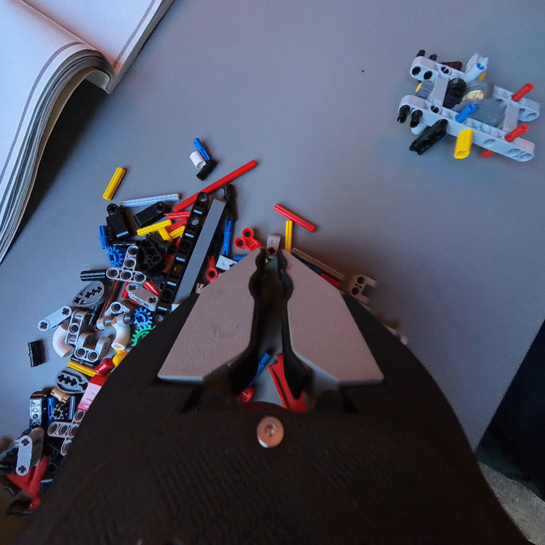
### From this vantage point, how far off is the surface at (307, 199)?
About 158 mm.

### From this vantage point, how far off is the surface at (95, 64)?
About 140 mm.

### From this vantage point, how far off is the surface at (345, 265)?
About 156 mm.

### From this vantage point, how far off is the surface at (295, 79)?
About 160 mm.

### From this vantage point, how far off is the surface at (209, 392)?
About 60 mm.

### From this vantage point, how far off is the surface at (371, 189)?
About 158 mm.

